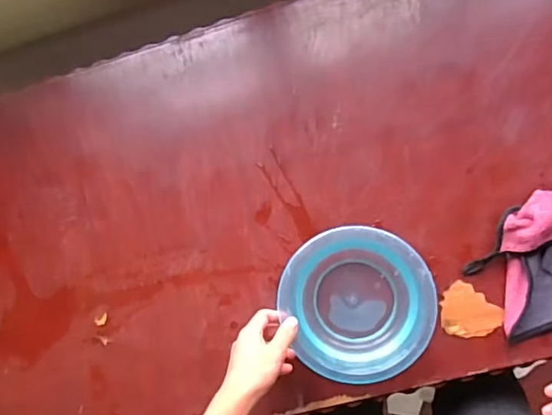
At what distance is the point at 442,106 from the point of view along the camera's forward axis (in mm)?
769

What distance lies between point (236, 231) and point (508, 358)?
41.9 cm

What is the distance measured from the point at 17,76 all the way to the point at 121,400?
0.738 meters

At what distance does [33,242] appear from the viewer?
2.732ft

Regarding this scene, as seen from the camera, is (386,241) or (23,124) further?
(23,124)

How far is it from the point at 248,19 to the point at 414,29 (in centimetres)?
23.6

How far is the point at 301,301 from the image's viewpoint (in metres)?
0.741

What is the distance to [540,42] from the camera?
2.515ft

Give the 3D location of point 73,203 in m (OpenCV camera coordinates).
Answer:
(-0.309, -0.004, 0.820)

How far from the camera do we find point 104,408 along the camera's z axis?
798mm

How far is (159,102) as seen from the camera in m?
0.818

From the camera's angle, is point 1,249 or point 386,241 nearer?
point 386,241

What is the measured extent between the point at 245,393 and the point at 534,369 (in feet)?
3.668

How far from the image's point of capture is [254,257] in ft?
2.596

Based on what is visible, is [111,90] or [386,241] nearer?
[386,241]

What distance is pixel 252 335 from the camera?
0.675 m

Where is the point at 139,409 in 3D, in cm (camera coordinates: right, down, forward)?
(-20.8, 30.5, 79.6)

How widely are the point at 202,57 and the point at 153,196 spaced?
21.7cm

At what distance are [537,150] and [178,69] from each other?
0.519m

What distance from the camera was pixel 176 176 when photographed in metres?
0.810

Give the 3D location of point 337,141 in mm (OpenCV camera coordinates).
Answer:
(86, -92, 787)
